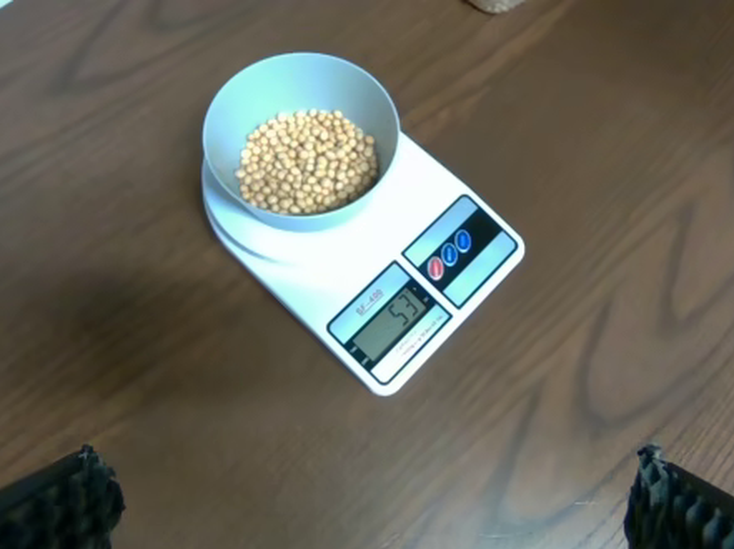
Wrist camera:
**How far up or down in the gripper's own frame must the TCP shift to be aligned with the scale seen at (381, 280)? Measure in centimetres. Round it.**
down 8

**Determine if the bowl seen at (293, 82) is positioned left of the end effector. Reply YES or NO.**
YES

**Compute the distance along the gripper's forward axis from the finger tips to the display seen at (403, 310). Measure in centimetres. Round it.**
25

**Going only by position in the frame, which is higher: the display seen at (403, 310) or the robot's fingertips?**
the display seen at (403, 310)

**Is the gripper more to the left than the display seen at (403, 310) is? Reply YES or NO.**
YES

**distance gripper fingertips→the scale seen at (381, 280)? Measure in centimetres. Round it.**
28

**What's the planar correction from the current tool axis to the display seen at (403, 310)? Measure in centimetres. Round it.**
right 2, down 9

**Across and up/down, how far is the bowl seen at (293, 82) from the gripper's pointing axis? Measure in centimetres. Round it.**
left 6, up 4

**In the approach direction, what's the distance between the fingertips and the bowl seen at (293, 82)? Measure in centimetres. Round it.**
32

